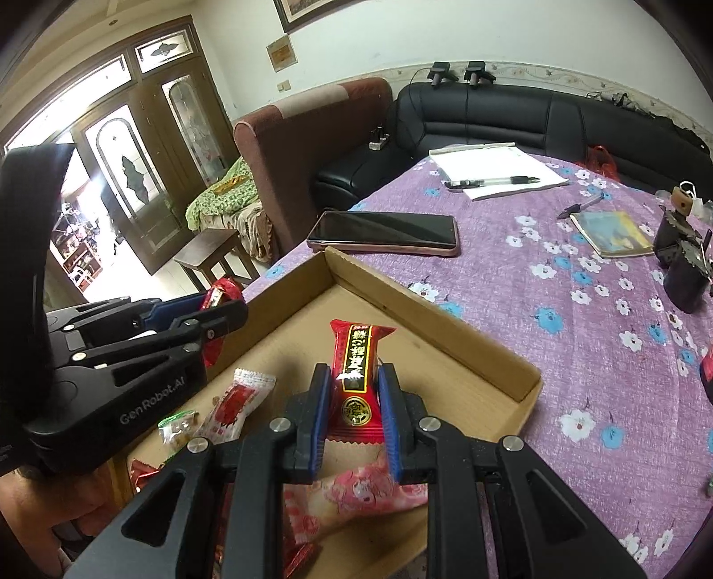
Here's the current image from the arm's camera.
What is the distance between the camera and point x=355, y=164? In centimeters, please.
Somewhere near 116.2 cm.

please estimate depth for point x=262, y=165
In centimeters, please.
102.7 cm, roughly.

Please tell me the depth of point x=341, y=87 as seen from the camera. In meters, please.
1.116 m or so.

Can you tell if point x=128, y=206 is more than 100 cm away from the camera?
yes

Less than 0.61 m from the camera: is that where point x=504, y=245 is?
yes

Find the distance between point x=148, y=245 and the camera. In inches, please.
87.3 in from the camera.

